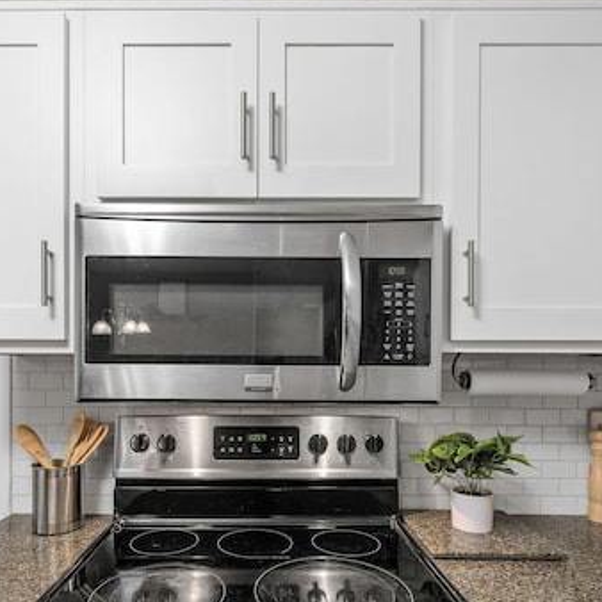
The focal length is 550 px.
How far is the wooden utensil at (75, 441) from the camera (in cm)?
148.9
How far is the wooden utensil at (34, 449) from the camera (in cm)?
146.1
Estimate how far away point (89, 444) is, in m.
1.468
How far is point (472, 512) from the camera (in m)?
1.391
